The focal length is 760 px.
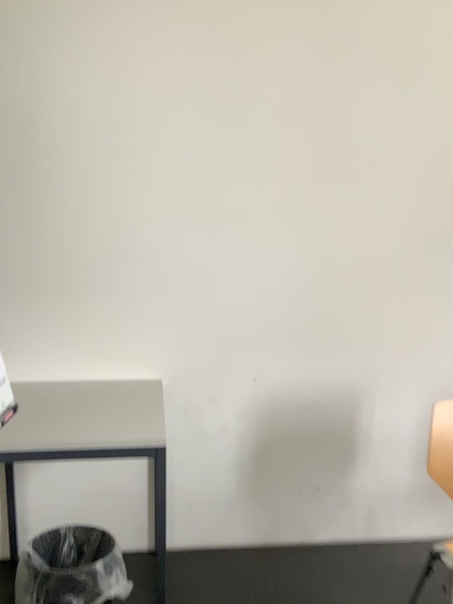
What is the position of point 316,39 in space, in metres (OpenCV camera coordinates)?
(0.31, -0.91, 2.68)

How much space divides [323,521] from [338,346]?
75 cm

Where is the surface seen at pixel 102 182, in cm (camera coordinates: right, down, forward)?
(-44, -42, 271)

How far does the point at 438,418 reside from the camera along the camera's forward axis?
7.84 feet

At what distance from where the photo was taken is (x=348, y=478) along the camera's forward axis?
10.0 feet

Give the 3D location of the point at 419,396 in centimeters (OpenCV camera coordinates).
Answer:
(77, 38, 301)

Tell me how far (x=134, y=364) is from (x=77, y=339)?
0.76 ft

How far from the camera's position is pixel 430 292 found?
2.92 meters

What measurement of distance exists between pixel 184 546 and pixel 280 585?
1.47ft

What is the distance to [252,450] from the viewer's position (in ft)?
9.78

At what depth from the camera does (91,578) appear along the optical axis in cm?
237

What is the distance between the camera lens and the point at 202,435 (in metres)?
2.95

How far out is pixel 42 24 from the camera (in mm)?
2576

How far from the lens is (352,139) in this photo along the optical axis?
2.77 meters

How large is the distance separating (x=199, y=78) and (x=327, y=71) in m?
0.45

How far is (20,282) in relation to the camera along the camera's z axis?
108 inches

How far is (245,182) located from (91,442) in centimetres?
108

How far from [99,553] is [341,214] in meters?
1.47
